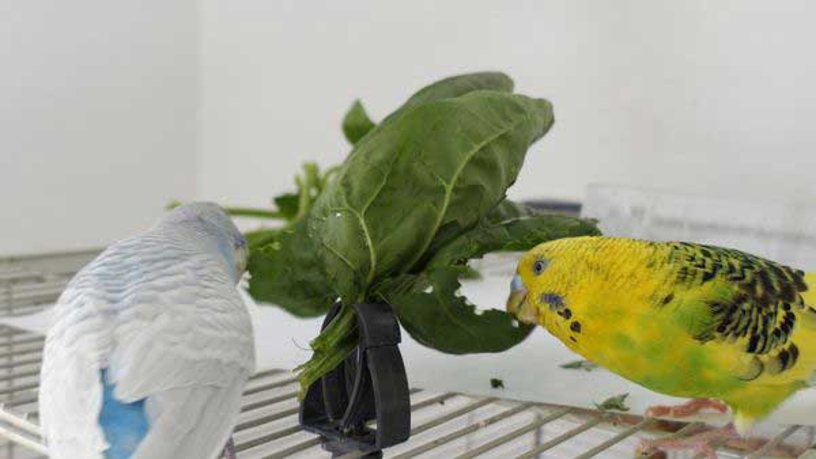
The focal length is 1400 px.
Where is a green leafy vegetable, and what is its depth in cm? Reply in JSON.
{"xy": [411, 219], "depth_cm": 42.8}
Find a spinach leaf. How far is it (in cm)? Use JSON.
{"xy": [422, 184], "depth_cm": 42.8}
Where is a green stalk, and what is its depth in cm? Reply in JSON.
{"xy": [329, 348], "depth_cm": 41.3}
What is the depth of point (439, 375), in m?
0.48
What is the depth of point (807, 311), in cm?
42.0
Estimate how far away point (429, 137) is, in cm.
42.8
